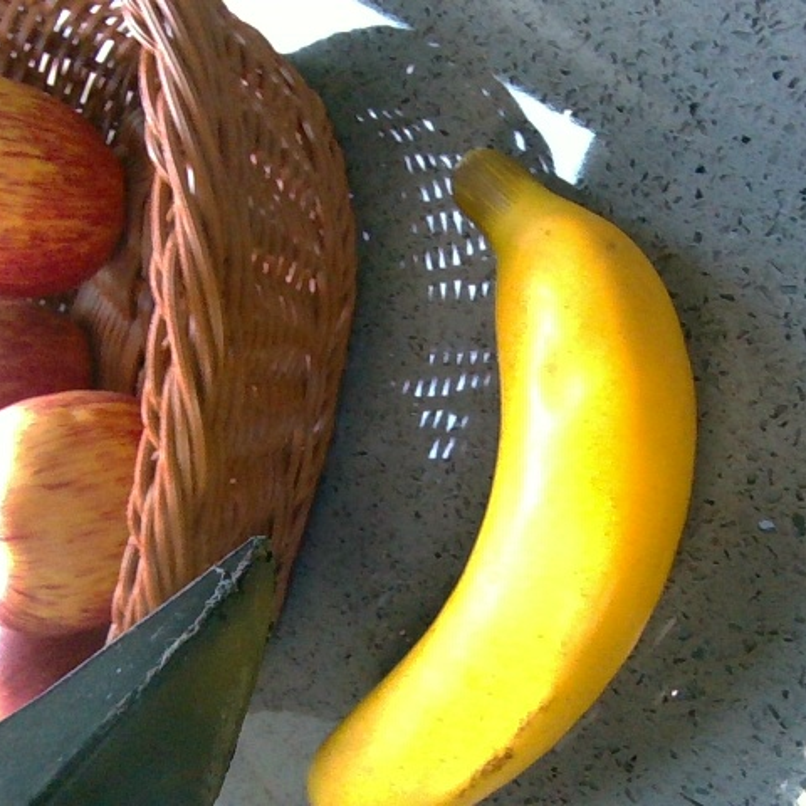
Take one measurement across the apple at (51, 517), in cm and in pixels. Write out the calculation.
Physical size ≈ 6.6 cm
Opposite edges: (51, 395), (51, 633)
Size in the image = 633 − 395 = 238 px
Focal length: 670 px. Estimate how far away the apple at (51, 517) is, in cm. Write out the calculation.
Distance = focal length × physical size / size in the image = 670 × 6.6 / 238 = 18.6 cm
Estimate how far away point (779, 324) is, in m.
0.135
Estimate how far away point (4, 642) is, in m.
0.208
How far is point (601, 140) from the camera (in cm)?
15.5
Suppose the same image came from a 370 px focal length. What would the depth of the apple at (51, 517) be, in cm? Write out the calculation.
Distance = focal length × physical size / size in the image = 370 × 6.6 / 238 = 10.3 cm
